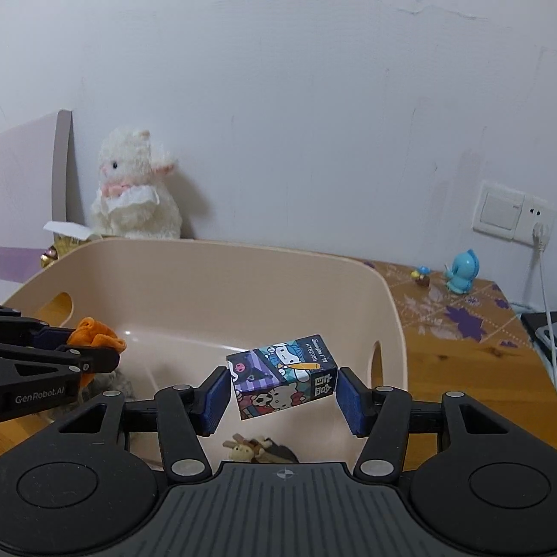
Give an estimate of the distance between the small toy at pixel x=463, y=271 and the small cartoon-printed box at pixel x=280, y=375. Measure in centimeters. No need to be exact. Straight line: 43 centimeters.
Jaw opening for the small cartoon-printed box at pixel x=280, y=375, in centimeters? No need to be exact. About 3 centimeters across.
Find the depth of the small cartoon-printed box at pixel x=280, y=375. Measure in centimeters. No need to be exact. It's about 13 centimeters away.
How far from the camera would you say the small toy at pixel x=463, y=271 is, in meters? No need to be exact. I'd estimate 0.44 meters.
